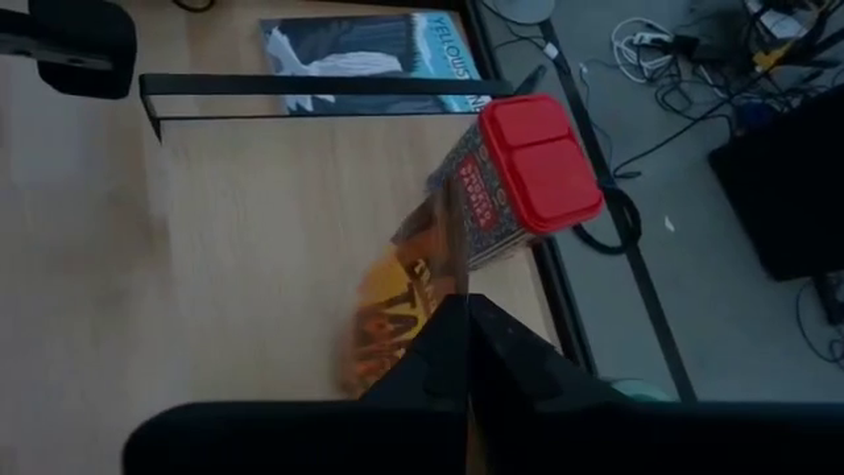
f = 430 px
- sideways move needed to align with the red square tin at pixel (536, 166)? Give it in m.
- Right 0.04 m
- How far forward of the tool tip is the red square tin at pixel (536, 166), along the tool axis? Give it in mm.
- 93 mm
